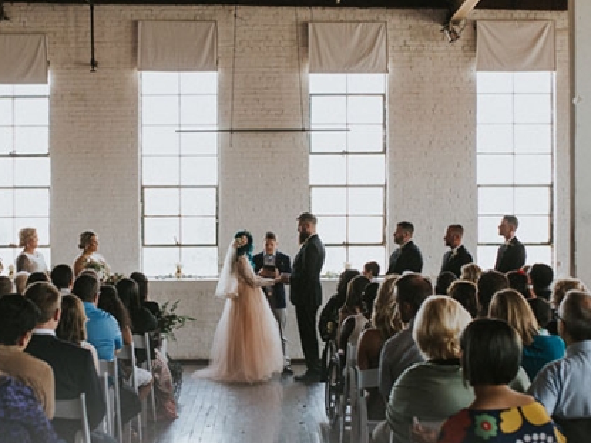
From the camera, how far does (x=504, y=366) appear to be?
3.37 meters

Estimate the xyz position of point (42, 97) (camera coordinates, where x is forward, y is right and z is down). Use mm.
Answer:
(13153, -3222, -1573)

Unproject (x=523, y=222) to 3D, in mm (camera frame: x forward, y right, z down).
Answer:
(13601, 2944, 24)

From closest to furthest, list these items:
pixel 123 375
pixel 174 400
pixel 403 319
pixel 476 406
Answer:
1. pixel 476 406
2. pixel 403 319
3. pixel 123 375
4. pixel 174 400

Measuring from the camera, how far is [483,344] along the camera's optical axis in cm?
338

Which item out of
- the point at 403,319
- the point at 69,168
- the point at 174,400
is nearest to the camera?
the point at 403,319

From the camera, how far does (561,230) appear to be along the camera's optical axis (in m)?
13.5

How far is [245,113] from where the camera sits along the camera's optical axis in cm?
1311

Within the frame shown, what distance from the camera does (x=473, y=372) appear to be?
3.40 metres

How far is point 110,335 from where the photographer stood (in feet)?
22.0

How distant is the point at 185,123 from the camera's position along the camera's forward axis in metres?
13.2

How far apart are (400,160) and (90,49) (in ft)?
13.6

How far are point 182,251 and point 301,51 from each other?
9.58ft

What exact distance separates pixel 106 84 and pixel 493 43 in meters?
4.89

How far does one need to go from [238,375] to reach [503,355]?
302 inches

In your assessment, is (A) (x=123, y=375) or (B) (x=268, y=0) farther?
(B) (x=268, y=0)

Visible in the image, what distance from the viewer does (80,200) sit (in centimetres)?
1297

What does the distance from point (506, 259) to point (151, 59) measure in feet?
17.1

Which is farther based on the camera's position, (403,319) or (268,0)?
(268,0)

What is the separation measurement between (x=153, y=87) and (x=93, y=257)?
3643mm

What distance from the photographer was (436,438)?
3625 millimetres

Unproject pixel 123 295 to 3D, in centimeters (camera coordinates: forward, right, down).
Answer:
(815, -136, 59)
